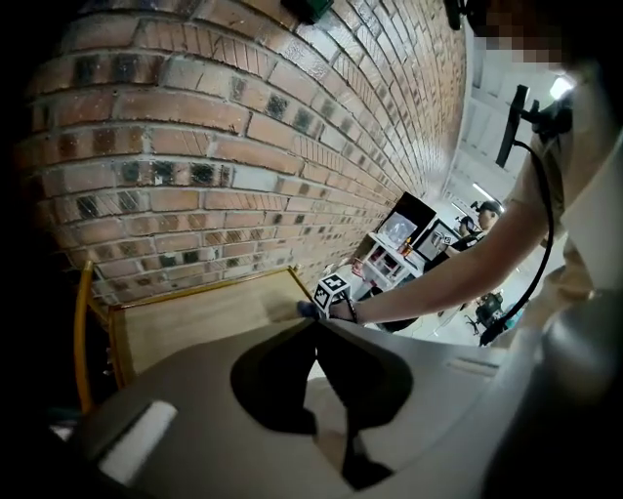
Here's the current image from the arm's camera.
Depth reading at the spot at (x=382, y=311)?
Answer:
Around 29.1 cm.
How far is it from the spot at (x=297, y=205) over to the spot at (x=374, y=249)?
Answer:
Around 100.1 cm.
ok so the spot at (x=225, y=273) and the spot at (x=448, y=228), which one is further away from the camera in this shot
Answer:
The spot at (x=448, y=228).
In this photo, does the spot at (x=249, y=169) lie less than 10 cm from the point the shot was taken from? Yes or no?
Answer:
No.
Next: the spot at (x=209, y=151) or the spot at (x=297, y=205), which is closer to the camera?
Answer:
The spot at (x=209, y=151).
Report the depth value at the spot at (x=374, y=249).
Answer:
Around 127.3 cm.
